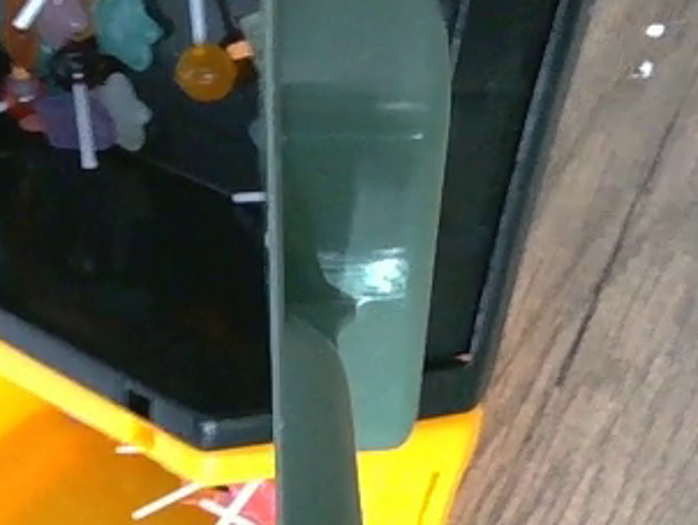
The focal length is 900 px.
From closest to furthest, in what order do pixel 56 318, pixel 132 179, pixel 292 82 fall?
pixel 292 82
pixel 56 318
pixel 132 179

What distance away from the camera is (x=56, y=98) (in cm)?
26.3

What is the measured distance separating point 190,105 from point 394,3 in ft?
0.477

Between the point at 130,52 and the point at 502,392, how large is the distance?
138 millimetres

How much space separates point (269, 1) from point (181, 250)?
0.126m

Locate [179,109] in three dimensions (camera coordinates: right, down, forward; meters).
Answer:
(-0.048, -0.043, 0.253)

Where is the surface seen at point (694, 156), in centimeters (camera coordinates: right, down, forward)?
(7.1, -2.2, 18.9)

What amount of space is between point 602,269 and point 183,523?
17.8 cm

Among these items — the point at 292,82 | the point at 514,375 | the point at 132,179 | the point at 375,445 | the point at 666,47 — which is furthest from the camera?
the point at 132,179

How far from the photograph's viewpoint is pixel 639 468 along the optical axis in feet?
0.746

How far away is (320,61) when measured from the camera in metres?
0.110

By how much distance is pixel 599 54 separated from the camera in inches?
7.47

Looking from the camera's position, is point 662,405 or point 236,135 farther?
point 236,135

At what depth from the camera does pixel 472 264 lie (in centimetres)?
18.8

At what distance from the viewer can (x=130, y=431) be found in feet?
0.638

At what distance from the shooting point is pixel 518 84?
16.9cm

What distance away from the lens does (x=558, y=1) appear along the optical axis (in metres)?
0.163

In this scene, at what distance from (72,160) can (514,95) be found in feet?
0.481

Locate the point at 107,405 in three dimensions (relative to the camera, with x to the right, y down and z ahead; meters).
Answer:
(-0.053, 0.032, 0.195)

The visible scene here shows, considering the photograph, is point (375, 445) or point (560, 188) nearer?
point (375, 445)

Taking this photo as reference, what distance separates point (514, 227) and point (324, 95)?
0.286ft

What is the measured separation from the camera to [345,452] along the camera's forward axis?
0.312 ft

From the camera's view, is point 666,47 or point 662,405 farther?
point 662,405
